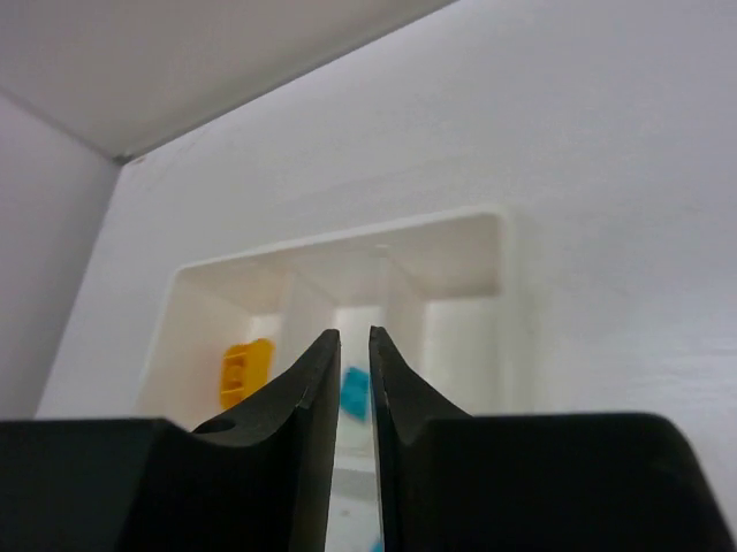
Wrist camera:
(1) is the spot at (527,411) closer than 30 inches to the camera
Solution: Yes
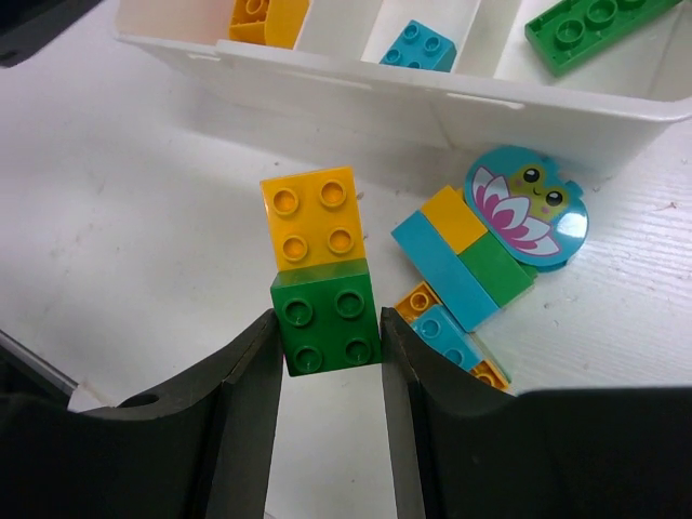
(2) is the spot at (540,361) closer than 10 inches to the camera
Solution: Yes
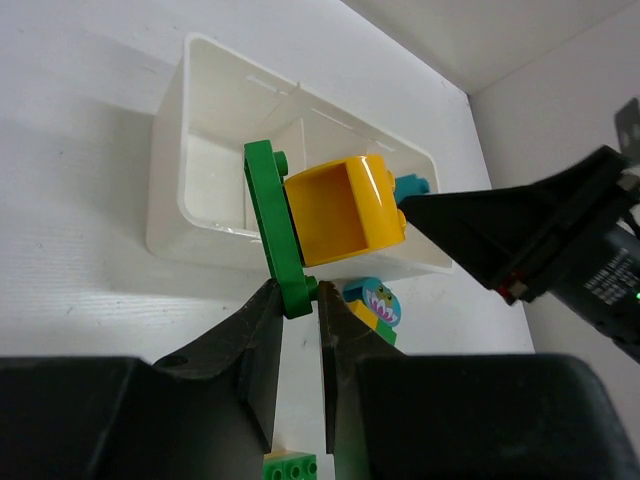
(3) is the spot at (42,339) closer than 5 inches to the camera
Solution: No
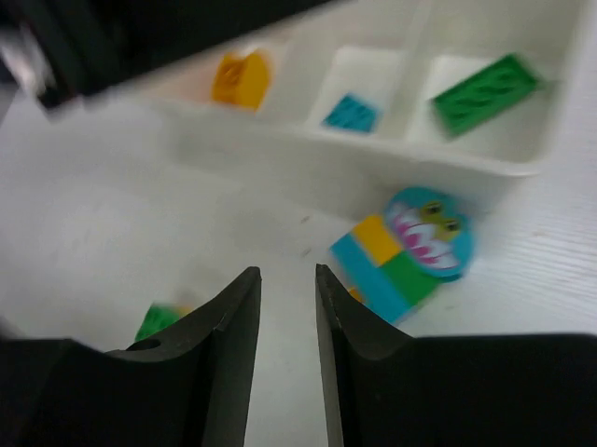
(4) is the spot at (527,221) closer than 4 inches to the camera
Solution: No
